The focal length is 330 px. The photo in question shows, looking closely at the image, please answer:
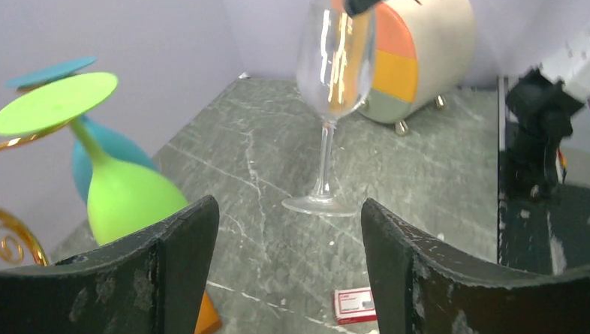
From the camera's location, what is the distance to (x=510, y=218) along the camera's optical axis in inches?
18.26

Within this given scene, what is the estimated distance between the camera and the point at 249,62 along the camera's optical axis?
1006mm

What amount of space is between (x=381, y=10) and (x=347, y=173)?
0.281 metres

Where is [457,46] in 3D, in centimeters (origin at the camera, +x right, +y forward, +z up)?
(28.7, 56.0, 21.2)

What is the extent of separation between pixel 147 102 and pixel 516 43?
82.5cm

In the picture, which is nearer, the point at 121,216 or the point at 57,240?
the point at 121,216

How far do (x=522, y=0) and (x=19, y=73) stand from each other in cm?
91.9

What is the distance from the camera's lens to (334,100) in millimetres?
272

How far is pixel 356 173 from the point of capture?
1.949 feet

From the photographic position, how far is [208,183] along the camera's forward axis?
652 millimetres

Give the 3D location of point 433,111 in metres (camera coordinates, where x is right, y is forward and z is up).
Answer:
(0.299, 0.690, 0.120)

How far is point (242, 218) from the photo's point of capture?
56.4 centimetres

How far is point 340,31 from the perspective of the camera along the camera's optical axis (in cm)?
26.4

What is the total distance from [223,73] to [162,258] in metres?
0.923

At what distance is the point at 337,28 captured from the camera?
26.5 cm

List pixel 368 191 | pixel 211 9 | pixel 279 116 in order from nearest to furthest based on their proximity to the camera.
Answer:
pixel 368 191 < pixel 279 116 < pixel 211 9

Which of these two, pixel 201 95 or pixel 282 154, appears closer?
pixel 282 154

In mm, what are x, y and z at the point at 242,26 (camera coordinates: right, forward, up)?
(-152, 932, 404)

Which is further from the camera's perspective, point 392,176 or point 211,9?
point 211,9

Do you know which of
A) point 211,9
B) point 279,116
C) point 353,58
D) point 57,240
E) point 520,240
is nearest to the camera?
point 353,58

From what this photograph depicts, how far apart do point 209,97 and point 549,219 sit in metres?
0.804

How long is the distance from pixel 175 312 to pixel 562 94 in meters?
0.533

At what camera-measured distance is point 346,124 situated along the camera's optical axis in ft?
2.333
